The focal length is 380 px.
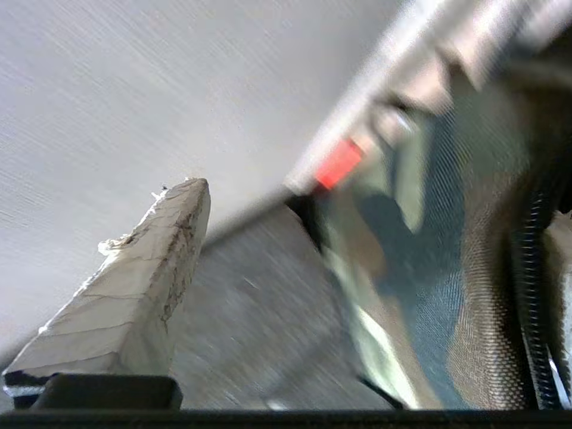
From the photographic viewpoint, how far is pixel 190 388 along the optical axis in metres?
0.60

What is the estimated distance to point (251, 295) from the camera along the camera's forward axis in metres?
0.64

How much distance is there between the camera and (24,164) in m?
0.19

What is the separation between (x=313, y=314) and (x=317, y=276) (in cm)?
6.6

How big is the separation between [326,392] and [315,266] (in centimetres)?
22.0

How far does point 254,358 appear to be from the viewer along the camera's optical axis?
62.0 centimetres

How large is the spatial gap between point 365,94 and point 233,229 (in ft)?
1.20

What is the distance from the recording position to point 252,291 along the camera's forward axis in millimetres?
644

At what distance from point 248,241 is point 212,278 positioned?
0.08m

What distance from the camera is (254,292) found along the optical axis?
2.114 feet

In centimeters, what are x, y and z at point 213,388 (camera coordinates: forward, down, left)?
(60.3, 26.8, 11.0)

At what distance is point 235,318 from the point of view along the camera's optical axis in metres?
0.63

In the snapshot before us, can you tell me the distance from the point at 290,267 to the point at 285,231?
0.06m

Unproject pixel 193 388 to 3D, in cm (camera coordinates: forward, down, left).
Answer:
(60.0, 26.7, 13.9)

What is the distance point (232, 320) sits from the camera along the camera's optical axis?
2.060ft

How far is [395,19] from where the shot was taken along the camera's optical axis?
256 mm

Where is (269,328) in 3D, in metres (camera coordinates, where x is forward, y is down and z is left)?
(0.634, 0.187, 0.026)

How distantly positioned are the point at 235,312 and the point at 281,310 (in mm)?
75
